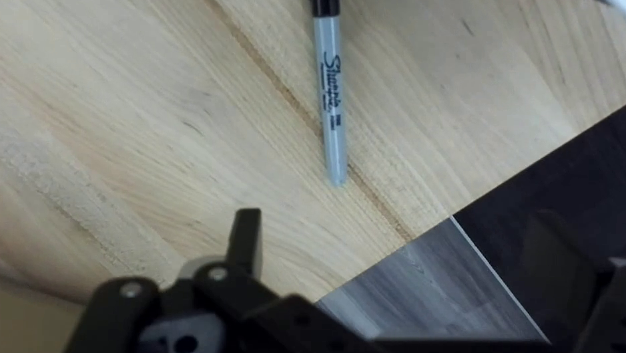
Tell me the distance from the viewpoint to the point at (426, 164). 26.1 centimetres
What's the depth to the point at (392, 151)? 25.8 centimetres
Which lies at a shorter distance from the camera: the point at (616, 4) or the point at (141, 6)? The point at (616, 4)
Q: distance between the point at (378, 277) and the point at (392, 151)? 113.0 centimetres
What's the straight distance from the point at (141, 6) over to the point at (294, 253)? 15.4 centimetres
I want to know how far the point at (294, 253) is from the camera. 28.5 centimetres
